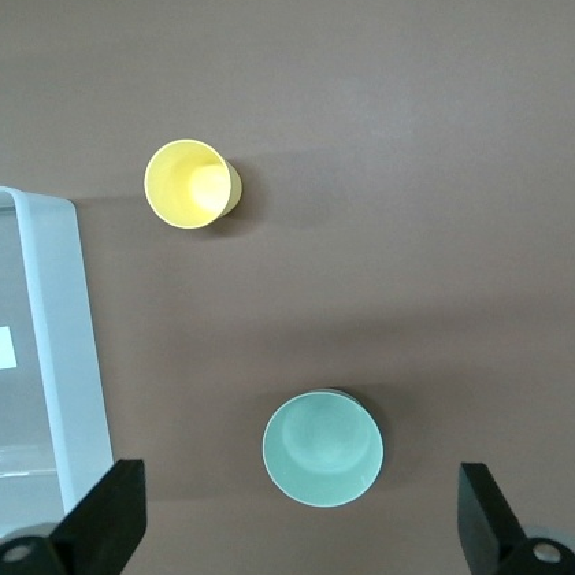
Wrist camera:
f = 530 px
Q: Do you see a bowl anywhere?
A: yes
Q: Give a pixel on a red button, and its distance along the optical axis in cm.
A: The camera can't see the red button from here.
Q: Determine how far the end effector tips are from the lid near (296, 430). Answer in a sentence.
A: I don't see the lid anywhere in the frame.
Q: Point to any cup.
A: (190, 185)
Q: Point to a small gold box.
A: I can't tell, because I don't see any small gold box.
